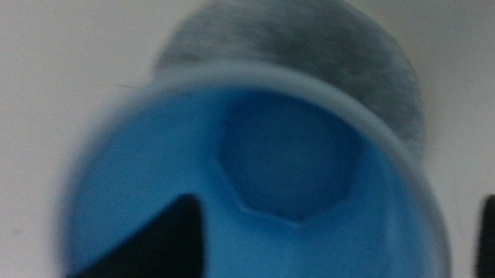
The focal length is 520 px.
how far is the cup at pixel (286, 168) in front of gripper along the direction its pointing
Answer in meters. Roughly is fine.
Something like 0.05 m.
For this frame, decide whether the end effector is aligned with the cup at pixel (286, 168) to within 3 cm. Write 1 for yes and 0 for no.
1
